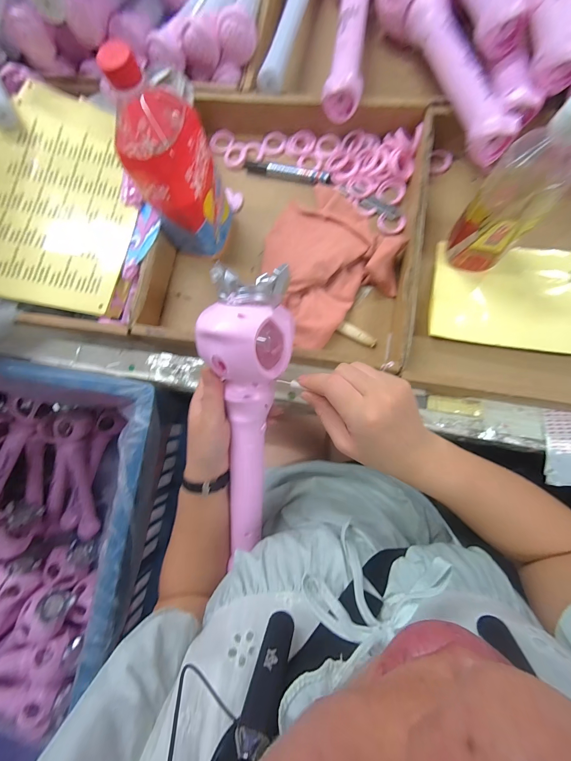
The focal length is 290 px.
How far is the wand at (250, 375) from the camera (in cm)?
29.7
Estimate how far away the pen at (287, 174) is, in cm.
44.4
